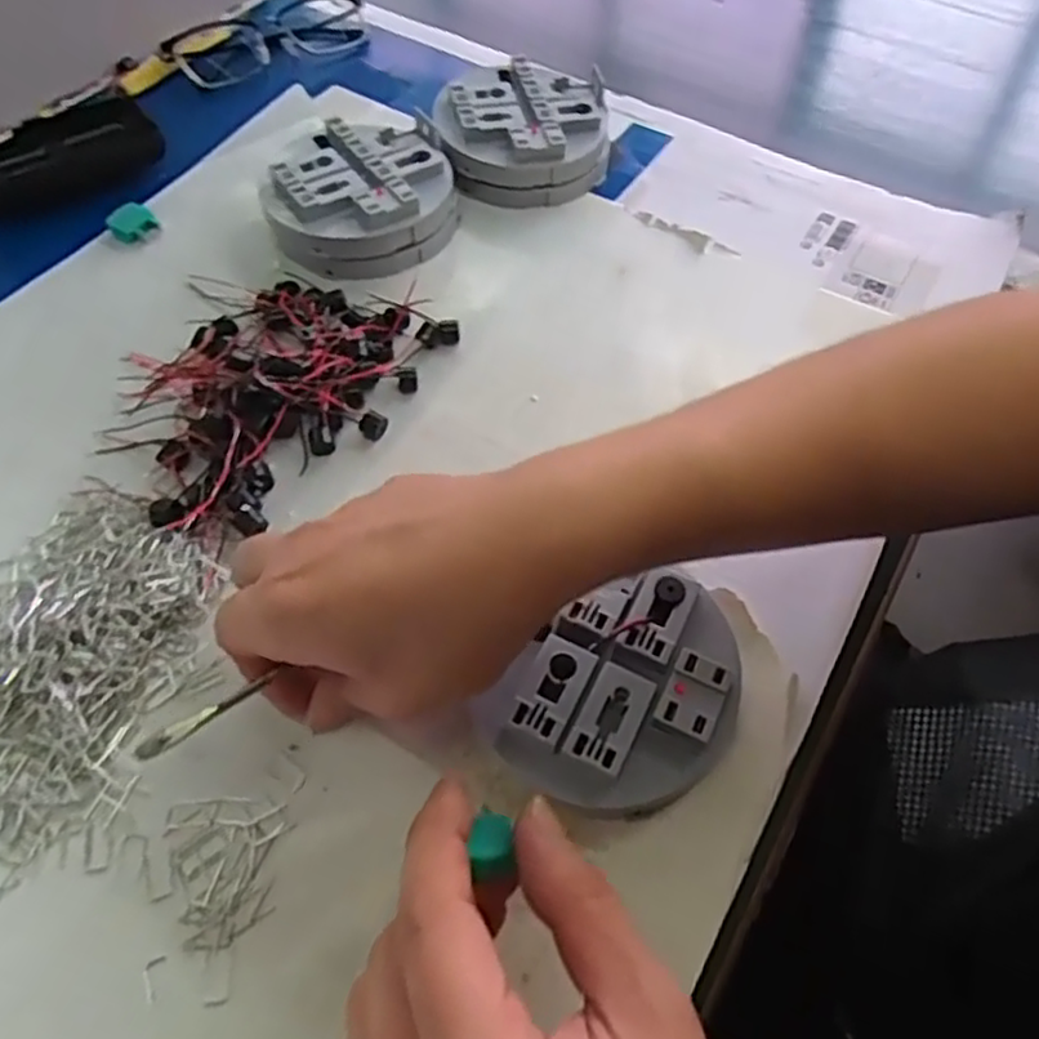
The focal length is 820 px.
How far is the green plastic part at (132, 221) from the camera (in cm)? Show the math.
Edges: (105, 223), (159, 223)
Physical size ≈ 3.1 cm
Apparent size = 159 - 105 = 54 px
Depth = focal length · physical size / apparent size = 820 · 3.1 / 54 = 47.1 cm
